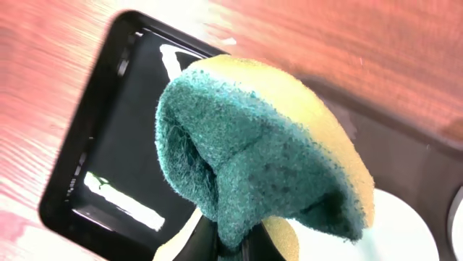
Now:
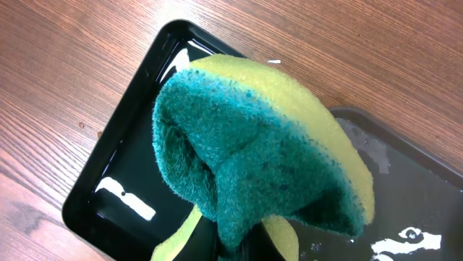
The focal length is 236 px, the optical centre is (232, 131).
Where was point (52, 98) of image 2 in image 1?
[20, 104]
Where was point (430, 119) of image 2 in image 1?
[388, 80]
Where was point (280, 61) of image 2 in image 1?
[236, 42]
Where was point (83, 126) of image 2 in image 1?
[54, 128]
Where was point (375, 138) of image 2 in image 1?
[337, 104]
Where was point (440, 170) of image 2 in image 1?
[404, 128]
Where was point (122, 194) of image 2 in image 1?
[99, 190]
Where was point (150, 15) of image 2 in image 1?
[104, 12]
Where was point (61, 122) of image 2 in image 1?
[33, 126]
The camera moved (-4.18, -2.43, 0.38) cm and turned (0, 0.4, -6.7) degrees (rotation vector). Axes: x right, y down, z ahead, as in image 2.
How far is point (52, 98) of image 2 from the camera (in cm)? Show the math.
Match in image 1: (20, 104)
Lens distortion: small
With the camera's turn undone = (20, 104) rotated by (0, -0.4, 6.7) degrees = (22, 79)
Parallax in x = 22 - 52 = -30 px
Pixels from centre = 22 - 232 = -210 px
Depth = (focal length × move right - pixels from centre × move ahead) / parallax = (236 × (-4.18) - (-210) × 0.38) / (-30) = (-986.48 - (-79.8)) / (-30) = -906.68 / (-30) = 30.2 cm
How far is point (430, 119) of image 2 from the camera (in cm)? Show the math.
Match in image 1: (388, 80)
Lens distortion: small
With the camera's turn undone = (388, 80) rotated by (0, -0.4, 6.7) degrees = (390, 99)
Parallax in x = 390 - 430 = -40 px
Pixels from centre = 390 - 232 = 158 px
Depth = (focal length × move right - pixels from centre × move ahead) / parallax = (236 × (-4.18) - 158 × 0.38) / (-40) = (-986.48 - 60.04) / (-40) = -1046.52 / (-40) = 26.2 cm
